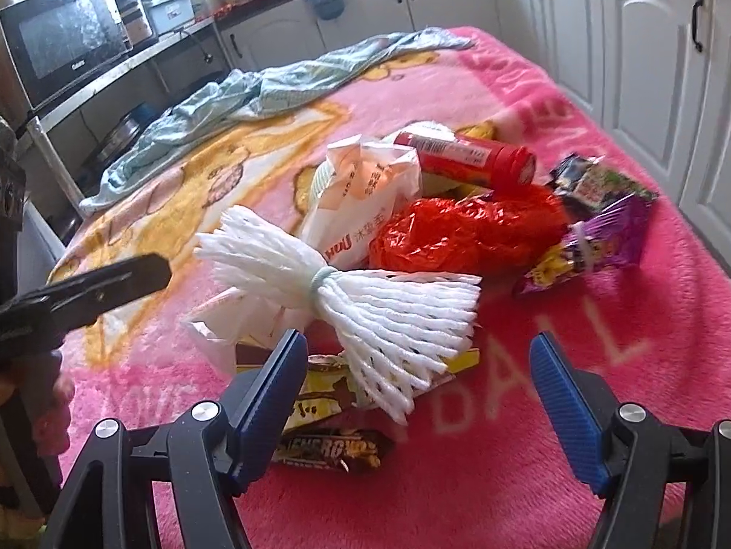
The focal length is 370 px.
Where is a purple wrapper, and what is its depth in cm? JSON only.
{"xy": [592, 244], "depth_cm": 18.5}
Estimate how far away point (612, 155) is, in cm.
27.9
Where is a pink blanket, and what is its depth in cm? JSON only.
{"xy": [543, 498], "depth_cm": 12.8}
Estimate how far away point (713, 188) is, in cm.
64.7
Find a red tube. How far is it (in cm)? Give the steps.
Pixel: (471, 157)
Edge pixels: (458, 182), (468, 138)
Span in the image = √((468 − 458)² + (182 − 138)²) = 45 px
Physical span ≈ 2.8 cm
Depth = focal length × physical span ÷ span in the image = 370 × 2.8 ÷ 45 = 23.0 cm
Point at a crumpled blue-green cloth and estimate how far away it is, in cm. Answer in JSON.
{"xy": [253, 100], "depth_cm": 54.7}
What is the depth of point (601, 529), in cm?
4.6
